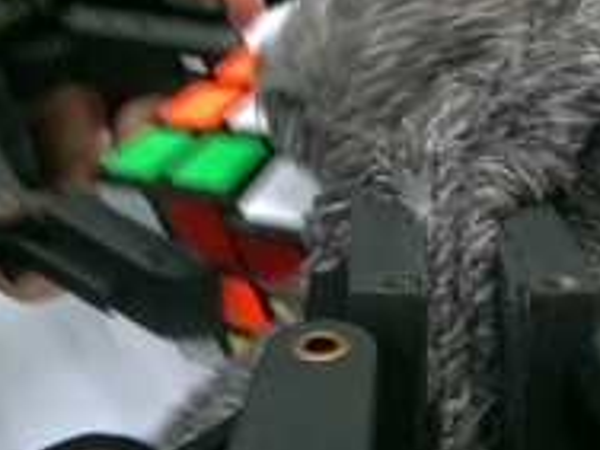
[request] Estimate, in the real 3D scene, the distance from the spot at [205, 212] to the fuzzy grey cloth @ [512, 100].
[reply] approximately 61 millimetres
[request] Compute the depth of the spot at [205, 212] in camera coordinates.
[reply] approximately 131 millimetres
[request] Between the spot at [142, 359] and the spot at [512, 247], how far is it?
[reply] approximately 253 millimetres
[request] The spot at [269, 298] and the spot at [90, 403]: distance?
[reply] approximately 190 millimetres
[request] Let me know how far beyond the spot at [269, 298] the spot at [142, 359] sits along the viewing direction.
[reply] approximately 174 millimetres
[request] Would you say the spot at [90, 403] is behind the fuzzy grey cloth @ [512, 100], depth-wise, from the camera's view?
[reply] yes
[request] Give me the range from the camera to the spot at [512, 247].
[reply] approximately 81 millimetres
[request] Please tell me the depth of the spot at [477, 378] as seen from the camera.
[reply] approximately 84 millimetres
